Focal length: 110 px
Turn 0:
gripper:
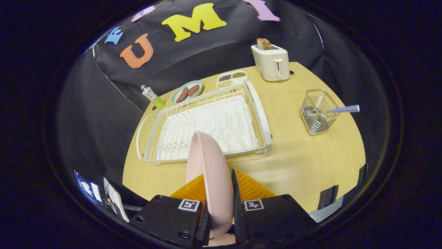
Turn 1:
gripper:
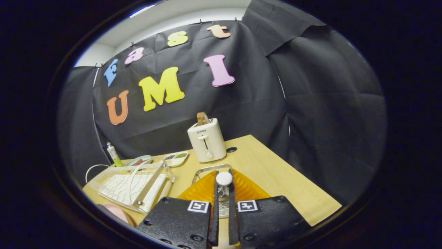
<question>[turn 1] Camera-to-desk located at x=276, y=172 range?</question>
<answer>25.2 cm or so.</answer>
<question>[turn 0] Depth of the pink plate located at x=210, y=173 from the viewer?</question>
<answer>Its depth is about 9.1 cm.</answer>
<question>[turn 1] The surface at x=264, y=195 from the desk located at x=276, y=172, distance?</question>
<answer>approx 21.2 cm</answer>
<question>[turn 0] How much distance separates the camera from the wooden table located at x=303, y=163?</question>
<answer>I'd say 20.8 cm.</answer>
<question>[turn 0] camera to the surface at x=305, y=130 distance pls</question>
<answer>About 25.9 cm from the camera.</answer>
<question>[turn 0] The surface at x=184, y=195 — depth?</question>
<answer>Maybe 8.0 cm.</answer>
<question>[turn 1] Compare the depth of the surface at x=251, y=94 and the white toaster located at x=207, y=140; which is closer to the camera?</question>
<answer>The white toaster located at x=207, y=140 is the nearer one.</answer>
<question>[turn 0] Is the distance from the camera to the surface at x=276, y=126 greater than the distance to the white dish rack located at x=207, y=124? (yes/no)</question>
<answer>No</answer>
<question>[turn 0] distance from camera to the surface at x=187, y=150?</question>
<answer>Somewhere near 34.1 cm.</answer>
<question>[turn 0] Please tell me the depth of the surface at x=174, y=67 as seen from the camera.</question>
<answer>59.9 cm.</answer>
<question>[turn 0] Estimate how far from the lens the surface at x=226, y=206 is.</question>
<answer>About 6.9 cm.</answer>
